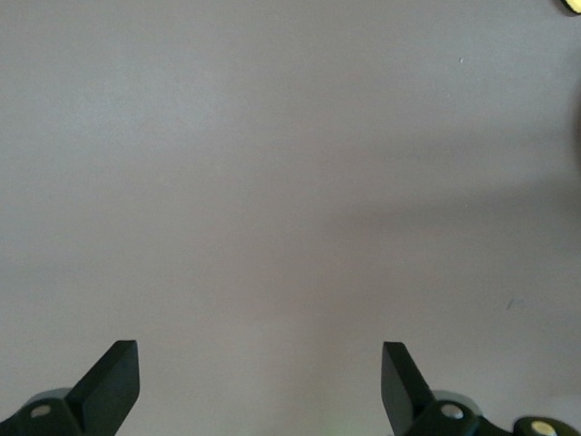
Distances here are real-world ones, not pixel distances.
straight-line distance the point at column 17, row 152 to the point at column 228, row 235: 12.9 inches.
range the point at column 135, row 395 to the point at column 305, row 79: 19.5 inches.
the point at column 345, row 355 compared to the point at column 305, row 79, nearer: The point at column 305, row 79.
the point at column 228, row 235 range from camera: 24.4 inches.
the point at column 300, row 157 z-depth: 23.3 inches.
